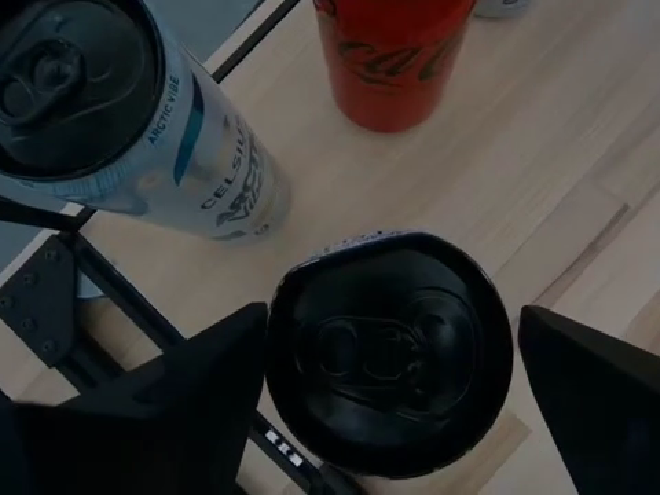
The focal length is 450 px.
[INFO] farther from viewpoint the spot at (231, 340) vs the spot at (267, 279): The spot at (267, 279)
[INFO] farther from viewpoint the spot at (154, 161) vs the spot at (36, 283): The spot at (36, 283)
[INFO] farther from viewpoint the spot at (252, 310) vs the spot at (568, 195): The spot at (568, 195)
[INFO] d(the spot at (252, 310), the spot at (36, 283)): 25.9cm
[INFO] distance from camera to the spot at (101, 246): 27.3cm
